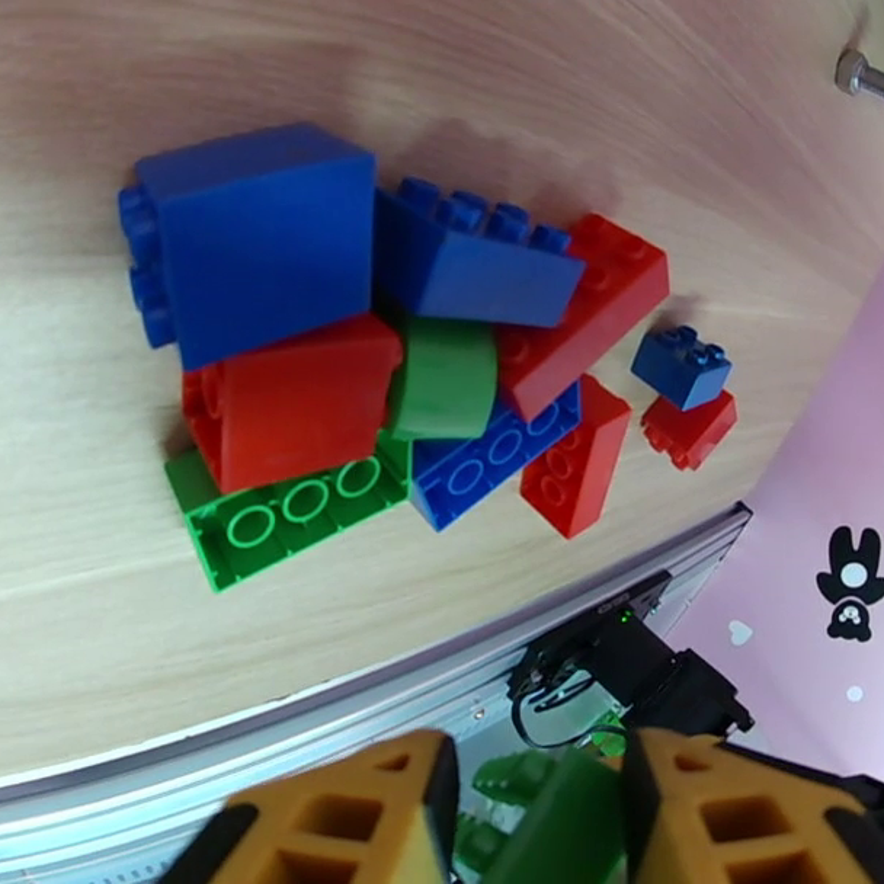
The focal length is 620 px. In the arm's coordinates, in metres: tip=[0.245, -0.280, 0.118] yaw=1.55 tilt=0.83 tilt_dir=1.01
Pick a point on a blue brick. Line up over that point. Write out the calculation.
Blue brick: at (249, 228)
Going straight down, the gripper lands at: (304, 479)
Gap right in the picture: about 0.005 m (measured in the arm's xy plane; from this camera angle, the point appears left of the landing spot)
Gap up in the picture: about 0.059 m
Picture right, in the arm's axes = (cos(yaw), sin(yaw)) = (cos(1.55), sin(1.55)) = (0.021, 1.000)
Picture up, in the arm's axes = (-sin(yaw), cos(yaw)) = (-1.000, 0.021)
Move = gap right * picture right + gap up * picture up = 0.005 * (0.021, 1.000) + 0.059 * (-1.000, 0.021) = (-0.059, 0.006) m
Goal = tip + move = (0.245, -0.280) + (-0.059, 0.006) = (0.186, -0.274) m
Distance to move = sqrt((-0.059)^2 + 0.006^2) = 0.059 m
Lined up already (within 0.02 m)? 0.059 >= 0.02, so no
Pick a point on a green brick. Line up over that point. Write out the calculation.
Green brick: at (246, 532)
Going straight down, the gripper lands at: (304, 479)
Gap right in the picture: about -0.018 m
Gap up in the picture: about -0.018 m
Picture right, in the arm's axes = (cos(yaw), sin(yaw)) = (cos(1.55), sin(1.55)) = (0.021, 1.000)
Picture up, in the arm's axes = (-sin(yaw), cos(yaw)) = (-1.000, 0.021)
Move = gap right * picture right + gap up * picture up = -0.018 * (0.021, 1.000) + (-0.018) * (-1.000, 0.021) = (0.018, -0.018) m
Goal = tip + move = (0.245, -0.280) + (0.018, -0.018) = (0.263, -0.298) m
Distance to move = sqrt(0.018^2 + (-0.018)^2) = 0.025 m
Lined up already (within 0.02 m)? 0.025 >= 0.02, so no
